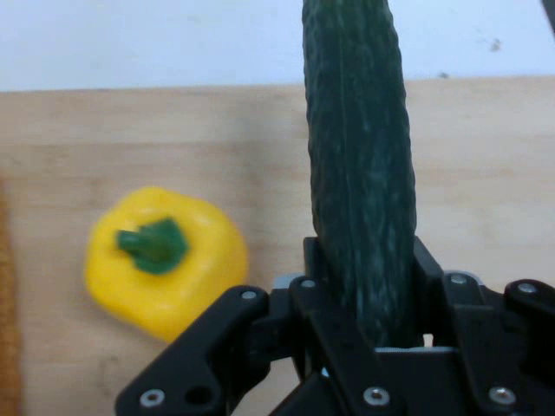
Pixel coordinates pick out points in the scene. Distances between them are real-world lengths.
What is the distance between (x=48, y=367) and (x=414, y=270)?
0.24 m

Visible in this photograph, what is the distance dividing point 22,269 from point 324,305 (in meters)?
0.27

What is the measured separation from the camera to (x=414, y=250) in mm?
170

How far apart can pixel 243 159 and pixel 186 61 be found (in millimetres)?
101

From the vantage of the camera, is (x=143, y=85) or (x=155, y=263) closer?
(x=155, y=263)

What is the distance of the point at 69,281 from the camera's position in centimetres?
33.0

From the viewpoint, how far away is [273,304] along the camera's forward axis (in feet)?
0.49

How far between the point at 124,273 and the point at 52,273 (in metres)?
0.09

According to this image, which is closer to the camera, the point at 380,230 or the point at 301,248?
the point at 380,230

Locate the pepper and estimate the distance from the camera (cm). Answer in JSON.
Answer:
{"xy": [166, 261], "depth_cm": 27.0}

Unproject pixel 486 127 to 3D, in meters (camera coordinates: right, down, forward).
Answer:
(0.139, -0.053, 0.353)

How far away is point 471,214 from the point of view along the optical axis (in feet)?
1.08

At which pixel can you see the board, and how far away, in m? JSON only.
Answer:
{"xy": [486, 199], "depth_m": 0.332}

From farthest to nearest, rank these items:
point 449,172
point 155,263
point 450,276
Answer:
1. point 449,172
2. point 155,263
3. point 450,276

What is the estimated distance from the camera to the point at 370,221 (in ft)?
0.52

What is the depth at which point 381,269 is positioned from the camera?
0.513 feet

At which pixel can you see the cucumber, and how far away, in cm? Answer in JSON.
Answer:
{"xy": [357, 165], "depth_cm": 16.4}

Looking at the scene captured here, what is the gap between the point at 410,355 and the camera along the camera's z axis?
0.381ft

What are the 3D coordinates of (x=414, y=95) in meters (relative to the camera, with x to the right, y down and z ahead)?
(0.096, -0.078, 0.369)

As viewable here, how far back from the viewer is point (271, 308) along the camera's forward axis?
0.15 meters
